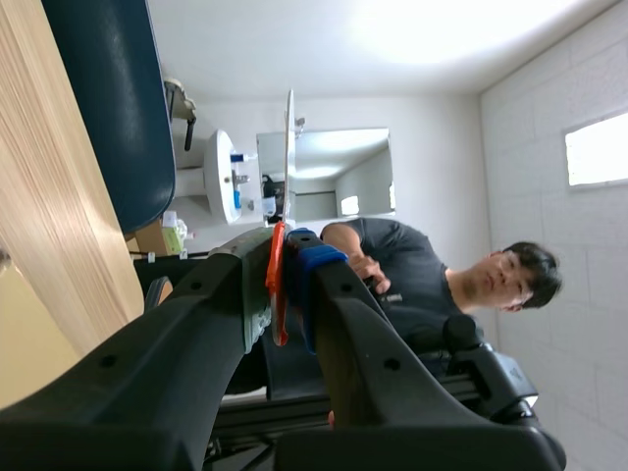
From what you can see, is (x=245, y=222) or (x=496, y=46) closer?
(x=496, y=46)

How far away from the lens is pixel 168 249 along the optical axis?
2078 millimetres

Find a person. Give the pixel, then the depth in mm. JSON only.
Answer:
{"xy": [411, 274], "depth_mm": 1157}

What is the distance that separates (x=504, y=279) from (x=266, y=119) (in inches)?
81.66

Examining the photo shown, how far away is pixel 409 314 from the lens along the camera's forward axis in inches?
43.11

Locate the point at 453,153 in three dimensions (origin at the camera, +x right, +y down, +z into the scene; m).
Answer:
(0.988, -0.588, 2.827)

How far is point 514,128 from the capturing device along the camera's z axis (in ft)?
8.145

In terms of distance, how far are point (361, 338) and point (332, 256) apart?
32 mm

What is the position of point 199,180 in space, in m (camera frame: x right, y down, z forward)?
(-0.772, -0.342, 2.468)

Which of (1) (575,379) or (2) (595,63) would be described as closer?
(2) (595,63)

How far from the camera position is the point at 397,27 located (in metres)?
1.861

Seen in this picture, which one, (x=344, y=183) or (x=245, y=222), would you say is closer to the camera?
(x=245, y=222)

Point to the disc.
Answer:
[289, 157]

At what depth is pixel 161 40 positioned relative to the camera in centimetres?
183.7

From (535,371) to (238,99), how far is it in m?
2.685

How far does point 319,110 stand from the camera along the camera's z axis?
8.903 feet

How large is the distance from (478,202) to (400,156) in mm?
678

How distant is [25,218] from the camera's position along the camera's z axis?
0.321 meters

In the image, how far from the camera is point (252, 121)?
2.678 metres
